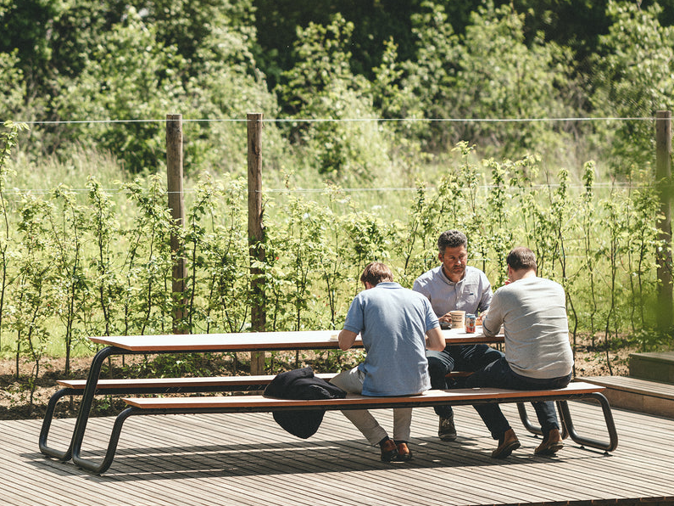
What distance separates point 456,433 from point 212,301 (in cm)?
306

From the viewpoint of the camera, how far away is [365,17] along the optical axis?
5148 cm

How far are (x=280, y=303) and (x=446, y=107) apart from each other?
2553cm

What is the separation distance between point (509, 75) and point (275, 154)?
6.95 meters

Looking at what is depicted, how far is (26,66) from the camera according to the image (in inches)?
1619

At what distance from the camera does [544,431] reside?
1436cm

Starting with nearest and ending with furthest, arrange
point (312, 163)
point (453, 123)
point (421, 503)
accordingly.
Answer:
point (421, 503) → point (312, 163) → point (453, 123)

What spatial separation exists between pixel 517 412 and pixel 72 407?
123 inches

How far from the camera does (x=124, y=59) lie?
36846mm

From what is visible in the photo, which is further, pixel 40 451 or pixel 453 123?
pixel 453 123

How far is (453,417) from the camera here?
15.8 meters

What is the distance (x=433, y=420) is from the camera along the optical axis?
667 inches

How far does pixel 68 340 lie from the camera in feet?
59.3

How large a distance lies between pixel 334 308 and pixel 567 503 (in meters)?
6.61

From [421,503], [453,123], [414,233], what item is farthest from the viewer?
[453,123]

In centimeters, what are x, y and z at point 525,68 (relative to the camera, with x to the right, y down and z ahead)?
(315, -309, 4256)

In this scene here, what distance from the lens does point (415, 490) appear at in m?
12.7

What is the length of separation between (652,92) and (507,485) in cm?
1823

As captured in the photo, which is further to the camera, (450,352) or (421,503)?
(450,352)

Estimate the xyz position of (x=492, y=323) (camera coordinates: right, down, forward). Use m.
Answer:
(0.86, 0.39, 14.03)

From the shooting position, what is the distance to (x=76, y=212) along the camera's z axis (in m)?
17.7

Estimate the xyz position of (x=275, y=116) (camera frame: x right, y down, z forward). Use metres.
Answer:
(-1.07, -2.38, 44.22)

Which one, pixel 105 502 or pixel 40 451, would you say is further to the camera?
pixel 40 451
